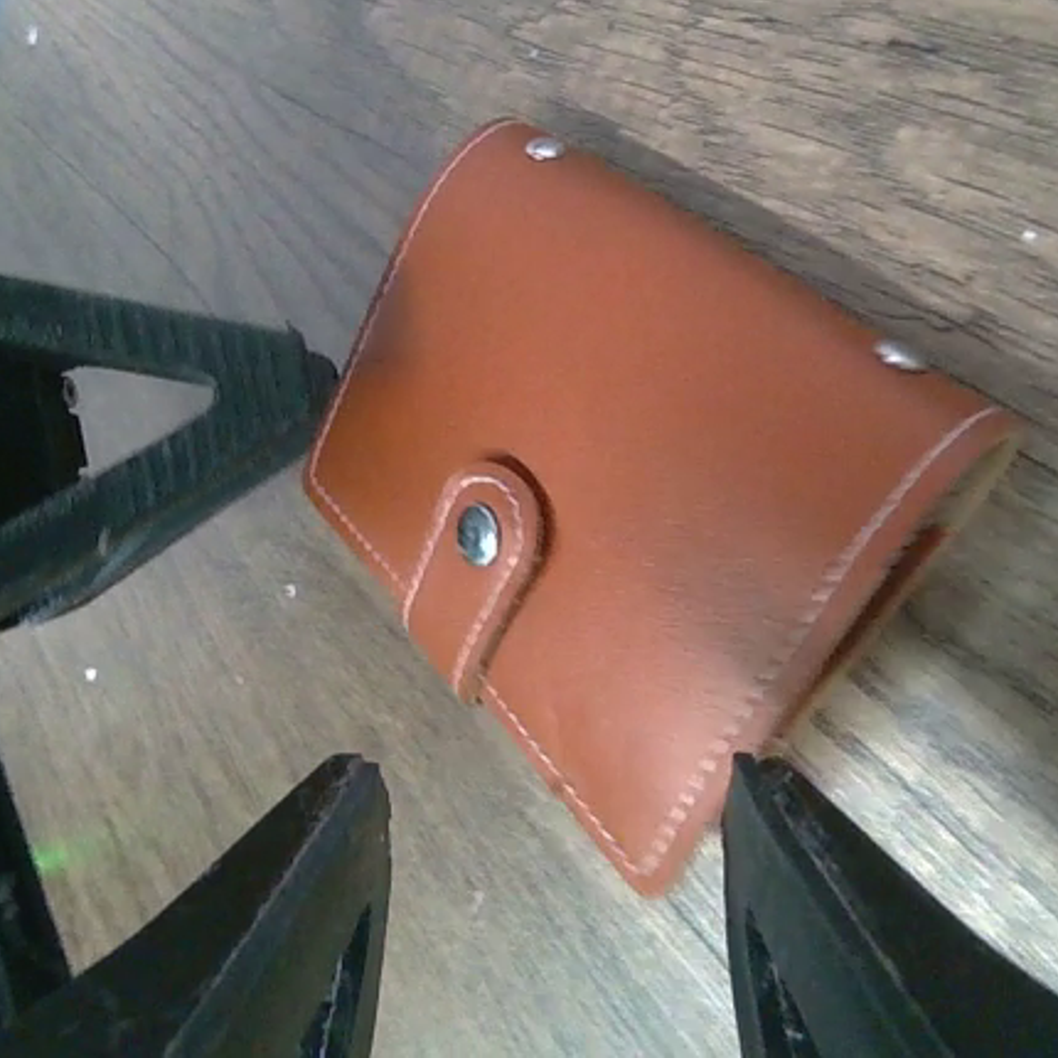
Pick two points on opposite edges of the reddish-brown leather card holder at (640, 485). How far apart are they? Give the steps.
True size ≈ 8.0 cm
Opposite edges: (443, 678), (767, 263)
Size in pixels = √((767 − 443)² + (678 − 263)²) = 526 px
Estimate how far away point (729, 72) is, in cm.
15.1
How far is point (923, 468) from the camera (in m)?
0.106
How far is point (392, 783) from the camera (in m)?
0.188
